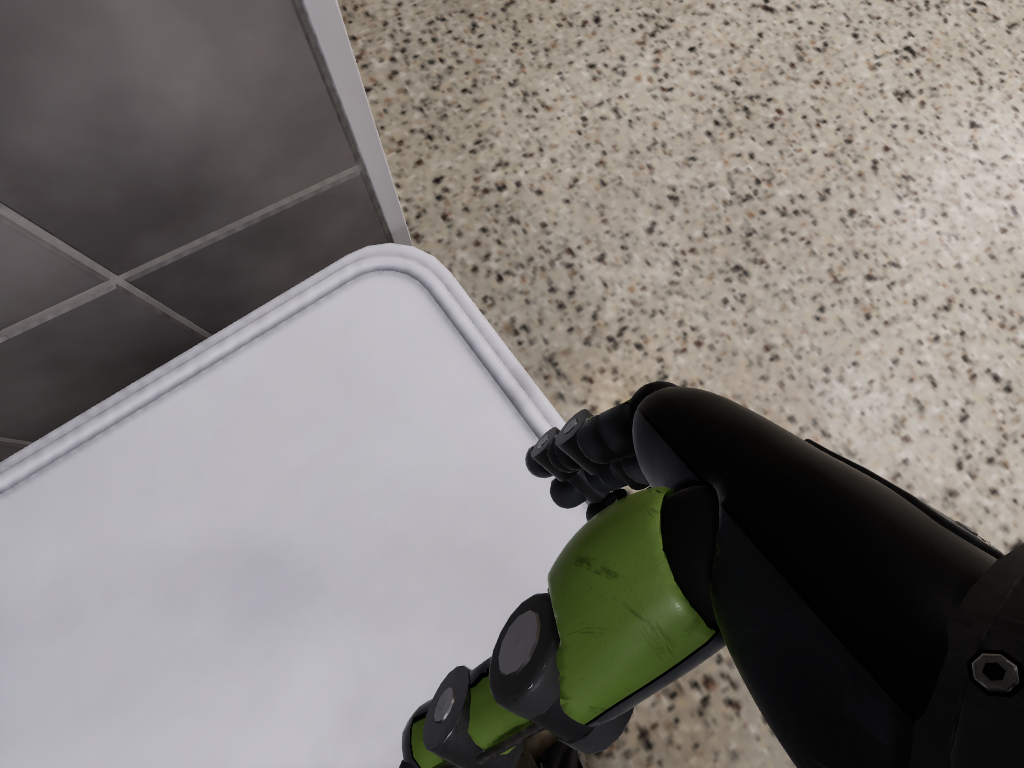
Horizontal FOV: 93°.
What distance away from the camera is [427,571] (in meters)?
0.307

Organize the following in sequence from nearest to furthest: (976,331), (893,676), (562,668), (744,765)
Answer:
(893,676)
(562,668)
(744,765)
(976,331)

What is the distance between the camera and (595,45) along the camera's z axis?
3.824ft

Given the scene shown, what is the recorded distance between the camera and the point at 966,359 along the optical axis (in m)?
0.990

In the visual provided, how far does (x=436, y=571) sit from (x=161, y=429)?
0.679 ft

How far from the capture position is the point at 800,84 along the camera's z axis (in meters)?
1.156

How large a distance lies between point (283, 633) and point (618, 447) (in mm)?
261

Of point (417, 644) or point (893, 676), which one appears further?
point (417, 644)

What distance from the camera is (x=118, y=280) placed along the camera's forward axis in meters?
0.373

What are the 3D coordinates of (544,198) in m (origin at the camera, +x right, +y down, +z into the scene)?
(0.071, -0.403, 1.053)

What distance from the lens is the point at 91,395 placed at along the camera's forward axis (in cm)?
47.0

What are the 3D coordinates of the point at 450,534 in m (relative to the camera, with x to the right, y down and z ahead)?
(-0.040, 0.097, 0.313)

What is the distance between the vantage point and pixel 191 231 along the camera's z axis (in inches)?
14.47

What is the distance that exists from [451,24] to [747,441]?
1.402m

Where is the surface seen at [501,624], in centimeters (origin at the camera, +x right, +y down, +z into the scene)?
(-0.7, 14.9, 30.0)

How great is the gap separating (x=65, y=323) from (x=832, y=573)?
1.665 feet

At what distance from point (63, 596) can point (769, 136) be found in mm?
1382

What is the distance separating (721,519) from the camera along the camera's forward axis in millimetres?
78

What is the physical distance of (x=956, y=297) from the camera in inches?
40.35

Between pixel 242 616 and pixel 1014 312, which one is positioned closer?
pixel 242 616

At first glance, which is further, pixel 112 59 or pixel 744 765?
pixel 744 765

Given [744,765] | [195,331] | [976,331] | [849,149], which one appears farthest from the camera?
[849,149]

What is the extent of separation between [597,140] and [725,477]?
3.841 ft
